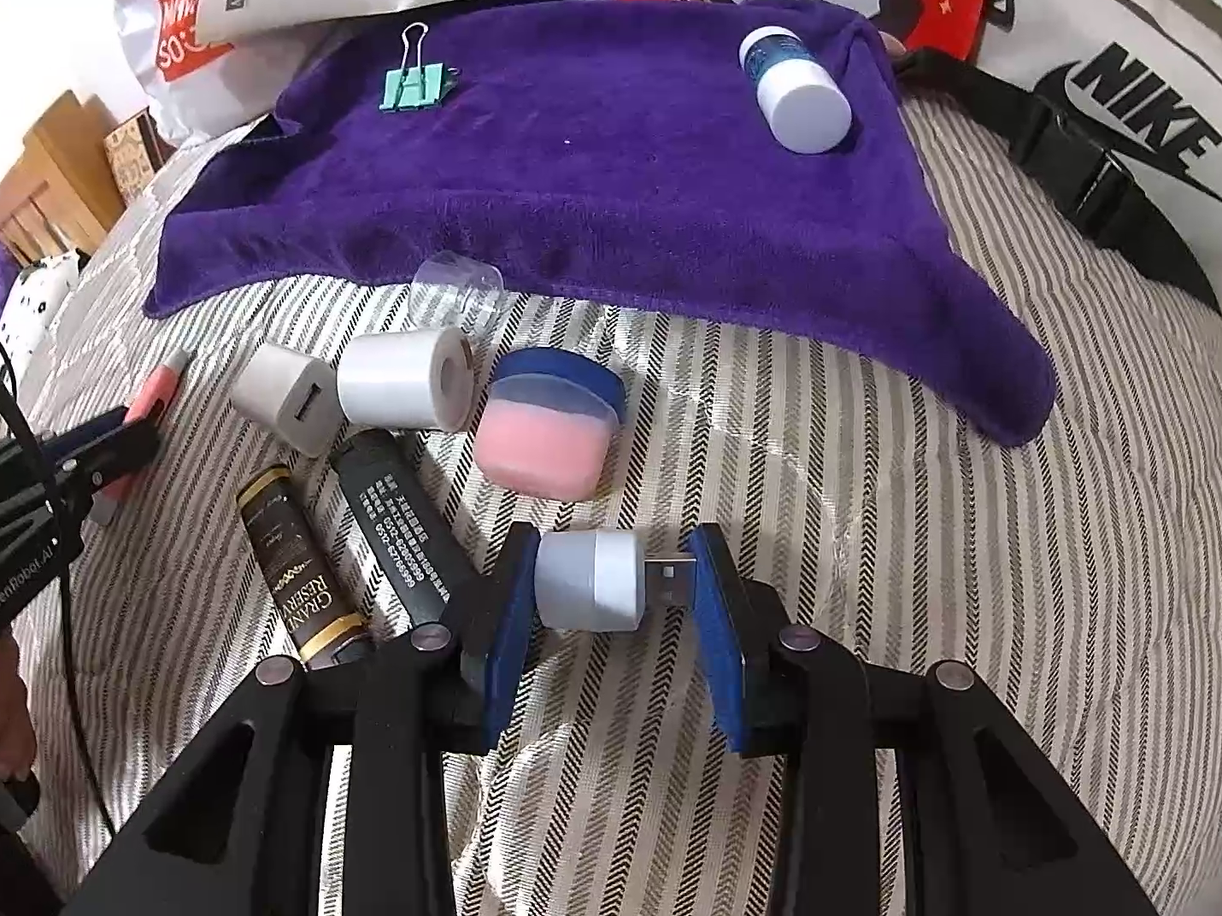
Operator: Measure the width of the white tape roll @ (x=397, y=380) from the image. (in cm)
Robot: 2.6 cm
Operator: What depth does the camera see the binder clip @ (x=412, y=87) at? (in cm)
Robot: 24.5 cm
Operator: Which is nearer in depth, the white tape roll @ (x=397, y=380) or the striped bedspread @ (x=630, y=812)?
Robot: the striped bedspread
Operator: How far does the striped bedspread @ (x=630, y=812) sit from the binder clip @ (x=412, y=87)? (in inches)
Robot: 13.2 in
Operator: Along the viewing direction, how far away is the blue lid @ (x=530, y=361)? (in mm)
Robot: 134 mm
